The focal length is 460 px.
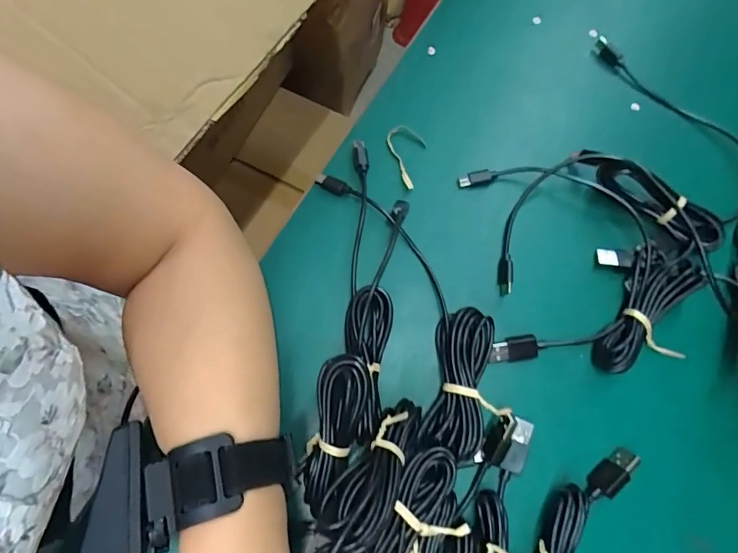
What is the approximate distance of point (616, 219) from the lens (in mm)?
325

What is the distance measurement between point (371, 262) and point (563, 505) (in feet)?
0.60

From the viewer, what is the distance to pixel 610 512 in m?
0.29

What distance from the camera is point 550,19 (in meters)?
0.43

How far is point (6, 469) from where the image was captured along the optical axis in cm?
17.9

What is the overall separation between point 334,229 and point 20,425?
0.20m

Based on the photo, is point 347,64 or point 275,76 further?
point 347,64

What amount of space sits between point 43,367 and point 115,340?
22.0cm

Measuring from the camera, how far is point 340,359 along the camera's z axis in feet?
0.84

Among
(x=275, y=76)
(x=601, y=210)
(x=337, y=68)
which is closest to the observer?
(x=601, y=210)

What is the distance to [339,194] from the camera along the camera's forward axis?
32.1 centimetres

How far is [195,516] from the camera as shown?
206 mm

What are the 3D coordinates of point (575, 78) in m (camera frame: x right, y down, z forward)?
(0.177, -0.171, 0.387)

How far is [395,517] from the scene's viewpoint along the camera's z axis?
23.4 cm

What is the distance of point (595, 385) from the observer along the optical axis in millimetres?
296

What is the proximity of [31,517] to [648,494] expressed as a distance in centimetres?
32.5

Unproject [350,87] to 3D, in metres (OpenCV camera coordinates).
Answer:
(-0.053, -0.536, 1.263)

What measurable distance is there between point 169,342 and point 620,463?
0.868 ft

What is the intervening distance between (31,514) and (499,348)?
0.817ft

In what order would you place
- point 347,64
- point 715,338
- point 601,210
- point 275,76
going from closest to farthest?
point 715,338 → point 601,210 → point 275,76 → point 347,64

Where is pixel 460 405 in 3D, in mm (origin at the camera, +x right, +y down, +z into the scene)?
(53, 76, 272)

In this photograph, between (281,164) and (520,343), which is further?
(281,164)

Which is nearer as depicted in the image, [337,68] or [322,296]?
[322,296]
